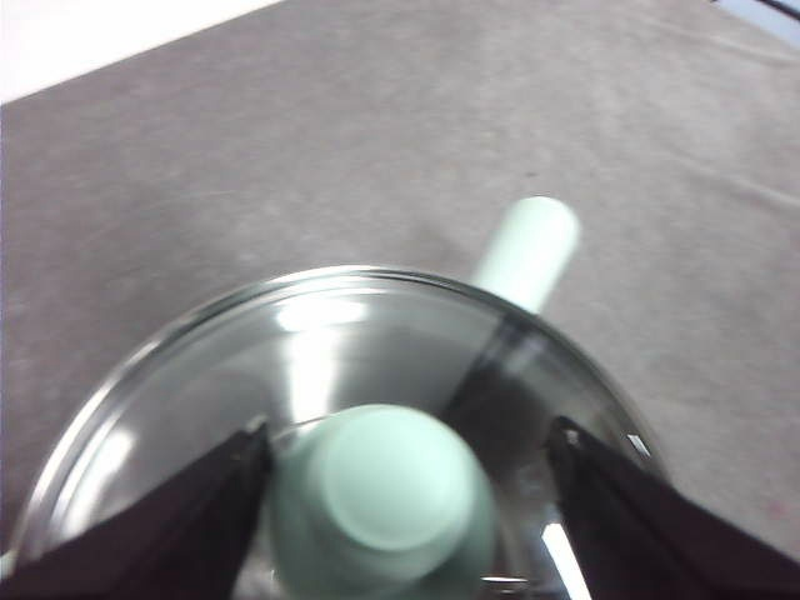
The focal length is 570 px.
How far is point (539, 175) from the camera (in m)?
0.425
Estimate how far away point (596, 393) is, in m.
0.165
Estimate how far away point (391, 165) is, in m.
0.413
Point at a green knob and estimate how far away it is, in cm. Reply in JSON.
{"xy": [383, 494], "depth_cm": 10.1}
